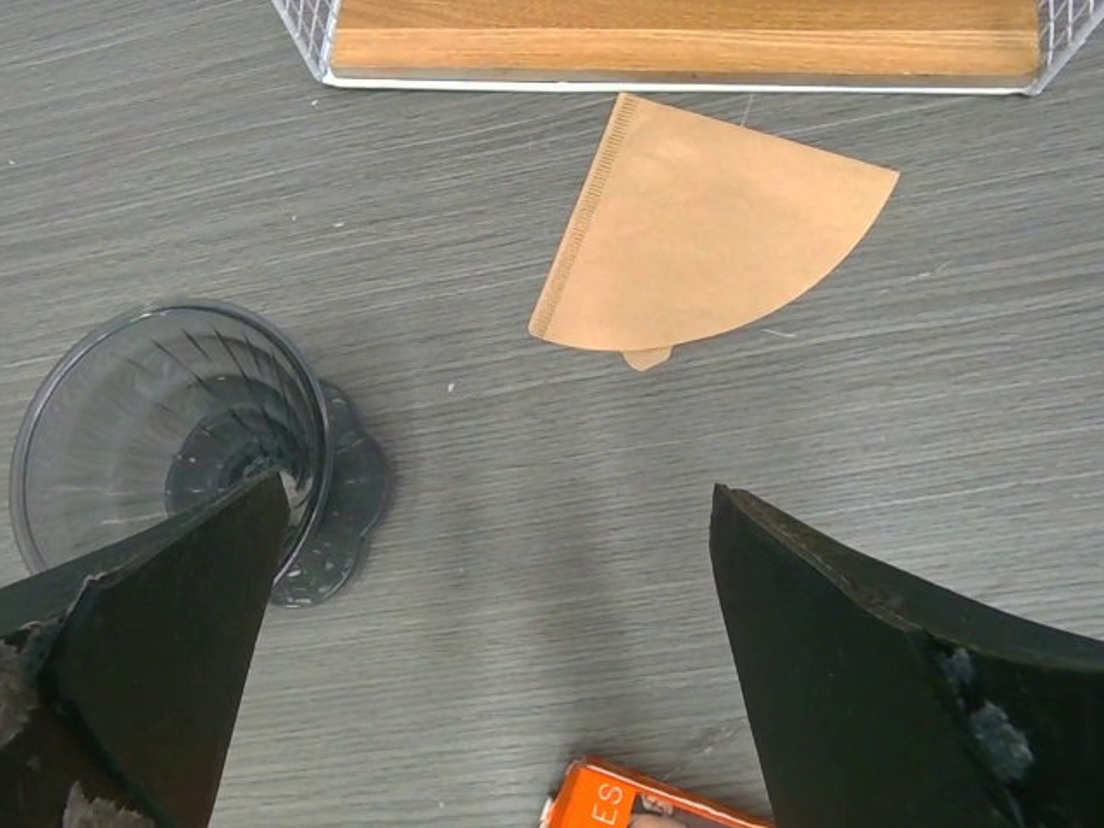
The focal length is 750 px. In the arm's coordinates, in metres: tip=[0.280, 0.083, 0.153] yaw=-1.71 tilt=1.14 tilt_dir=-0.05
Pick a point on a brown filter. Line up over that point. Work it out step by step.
Brown filter: at (725, 211)
Where the gripper would land: (565, 550)
Offset right in the picture ~ 0.067 m
Offset up in the picture ~ 0.136 m
Picture right, in the arm's axes = (cos(yaw), sin(yaw)) = (cos(-1.71), sin(-1.71)) = (-0.139, -0.990)
Picture up, in the arm's axes = (-sin(yaw), cos(yaw)) = (0.990, -0.139)
Move = offset right * picture right + offset up * picture up = 0.067 * (-0.139, -0.990) + 0.136 * (0.990, -0.139) = (0.125, -0.085) m
New position = tip + move = (0.280, 0.083) + (0.125, -0.085) = (0.405, -0.002) m
Length of the move = sqrt(0.125**2 + (-0.085)**2) = 0.151 m
Already lined up (within 0.02 m)? 0.151 >= 0.02, so no
